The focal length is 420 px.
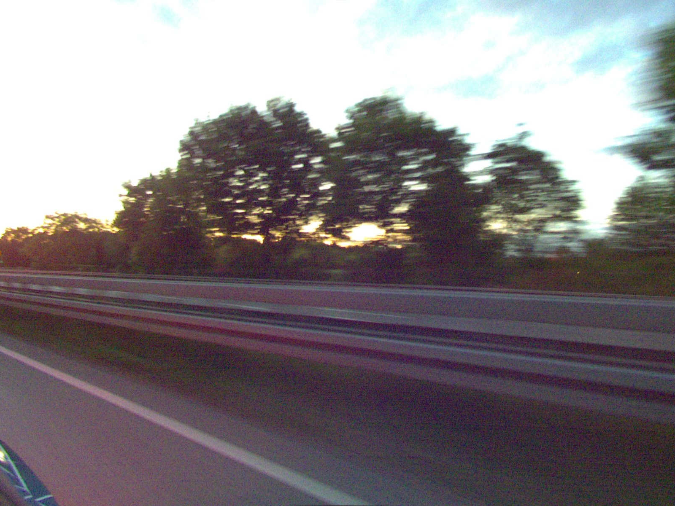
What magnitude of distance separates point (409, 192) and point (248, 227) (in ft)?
49.9

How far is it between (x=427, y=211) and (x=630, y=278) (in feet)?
28.7

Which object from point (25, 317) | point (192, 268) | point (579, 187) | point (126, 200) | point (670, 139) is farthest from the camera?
point (126, 200)

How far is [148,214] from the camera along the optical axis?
44.3 metres

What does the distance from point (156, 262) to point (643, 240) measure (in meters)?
42.1

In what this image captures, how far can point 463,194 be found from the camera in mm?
21924

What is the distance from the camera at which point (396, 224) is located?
23.4m

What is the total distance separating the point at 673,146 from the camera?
50.0ft

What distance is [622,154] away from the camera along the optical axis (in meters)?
14.7

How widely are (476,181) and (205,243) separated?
24589mm

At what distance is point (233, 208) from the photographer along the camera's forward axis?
29.7 m

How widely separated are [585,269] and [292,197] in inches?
690

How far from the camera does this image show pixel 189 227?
38.6 meters

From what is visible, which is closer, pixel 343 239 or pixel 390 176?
pixel 390 176

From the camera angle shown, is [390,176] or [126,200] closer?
[390,176]

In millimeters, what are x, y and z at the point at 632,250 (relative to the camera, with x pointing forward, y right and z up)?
(30874, 21853, 179)

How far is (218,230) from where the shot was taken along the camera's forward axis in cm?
3336

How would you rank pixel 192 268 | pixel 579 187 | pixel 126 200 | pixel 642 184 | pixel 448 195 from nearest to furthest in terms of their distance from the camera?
1. pixel 579 187
2. pixel 448 195
3. pixel 642 184
4. pixel 192 268
5. pixel 126 200

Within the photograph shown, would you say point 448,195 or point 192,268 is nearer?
point 448,195

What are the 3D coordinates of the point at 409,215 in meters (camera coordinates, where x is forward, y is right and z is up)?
(20.45, 3.51, 1.76)

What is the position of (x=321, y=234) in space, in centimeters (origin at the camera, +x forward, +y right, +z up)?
(2904, -113, 124)

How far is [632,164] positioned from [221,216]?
929 inches

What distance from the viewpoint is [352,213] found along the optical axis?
2126 centimetres
